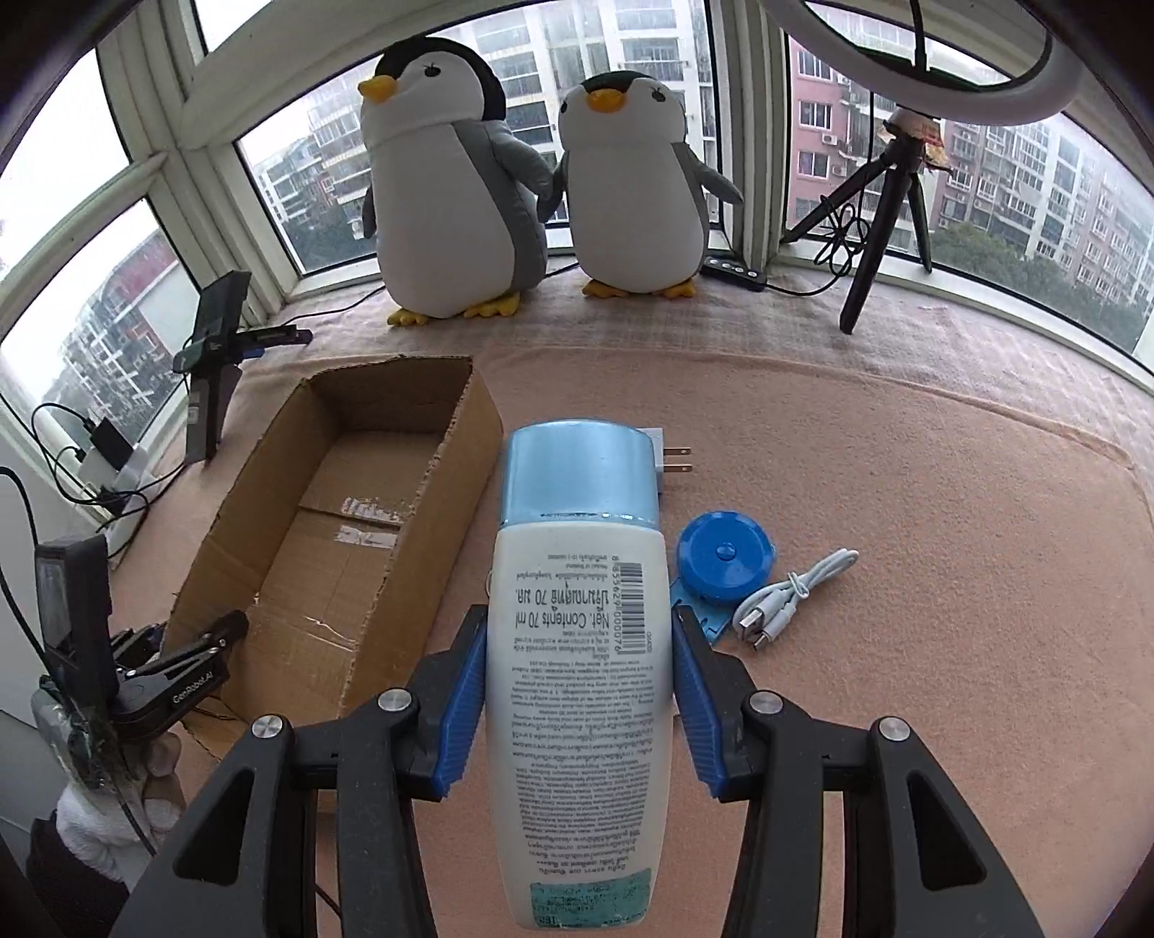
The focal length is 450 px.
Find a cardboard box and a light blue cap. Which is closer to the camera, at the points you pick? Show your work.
Cardboard box: at (462, 462), depth ≈ 23.6 cm
Light blue cap: at (580, 475), depth ≈ 10.9 cm
Depths: 10.9 < 23.6
Closer to the camera: light blue cap
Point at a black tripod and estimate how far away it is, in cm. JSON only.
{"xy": [881, 217], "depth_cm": 26.1}
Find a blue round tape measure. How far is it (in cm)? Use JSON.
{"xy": [725, 560], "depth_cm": 21.1}
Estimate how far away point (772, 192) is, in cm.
33.6
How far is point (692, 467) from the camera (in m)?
0.267
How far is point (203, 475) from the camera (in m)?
0.346
